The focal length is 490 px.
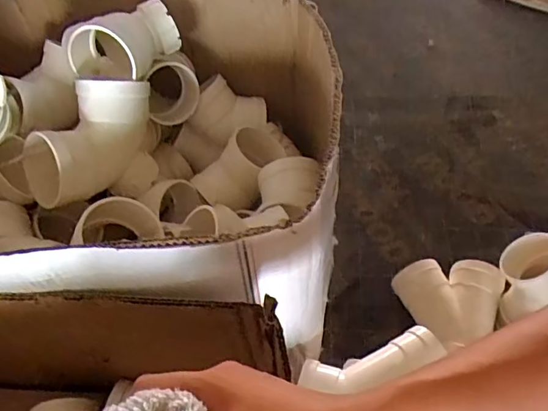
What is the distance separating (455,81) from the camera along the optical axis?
4.150 feet

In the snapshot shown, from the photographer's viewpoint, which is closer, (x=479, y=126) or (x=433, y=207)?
(x=433, y=207)

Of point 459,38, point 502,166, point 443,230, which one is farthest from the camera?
point 459,38

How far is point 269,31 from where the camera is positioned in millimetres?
676

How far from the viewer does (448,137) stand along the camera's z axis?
107.9cm

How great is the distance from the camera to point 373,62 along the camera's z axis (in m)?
1.385

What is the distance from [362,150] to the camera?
1.050m

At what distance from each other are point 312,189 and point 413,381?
298 millimetres

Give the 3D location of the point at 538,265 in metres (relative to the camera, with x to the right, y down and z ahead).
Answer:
(0.379, 0.086, 0.697)

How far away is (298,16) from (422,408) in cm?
51.2

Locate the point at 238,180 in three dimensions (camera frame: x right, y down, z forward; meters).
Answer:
(-0.047, -0.033, 0.644)

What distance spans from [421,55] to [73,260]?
1029 millimetres

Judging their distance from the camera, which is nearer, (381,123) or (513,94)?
(381,123)

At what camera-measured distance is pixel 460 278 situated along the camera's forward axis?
2.487 ft

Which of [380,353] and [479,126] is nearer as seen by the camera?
[380,353]

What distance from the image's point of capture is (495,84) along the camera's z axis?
130.7 centimetres

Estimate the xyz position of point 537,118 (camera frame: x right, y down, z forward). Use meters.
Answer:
(0.595, -0.196, 1.099)

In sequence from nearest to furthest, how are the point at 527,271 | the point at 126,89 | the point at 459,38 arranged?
the point at 126,89, the point at 527,271, the point at 459,38

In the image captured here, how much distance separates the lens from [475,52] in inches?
51.08

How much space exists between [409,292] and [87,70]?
54.4 centimetres

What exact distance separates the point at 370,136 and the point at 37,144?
0.747m

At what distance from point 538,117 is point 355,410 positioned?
1.039m

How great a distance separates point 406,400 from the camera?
285 millimetres
